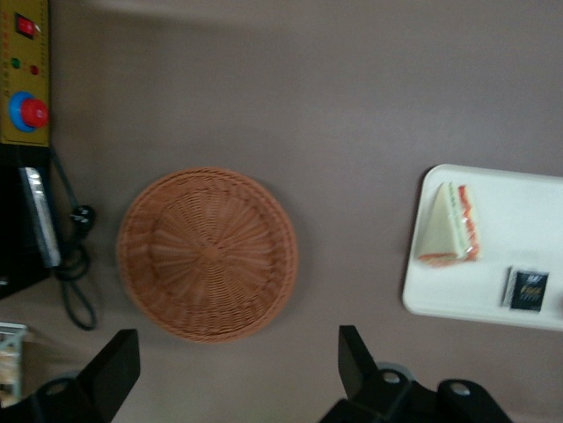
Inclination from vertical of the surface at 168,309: 42°
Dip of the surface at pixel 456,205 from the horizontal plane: 34°
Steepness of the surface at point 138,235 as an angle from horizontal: 55°
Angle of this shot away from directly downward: 8°
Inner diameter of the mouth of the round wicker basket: 10.9 inches
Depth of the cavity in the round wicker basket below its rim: 1.7 inches
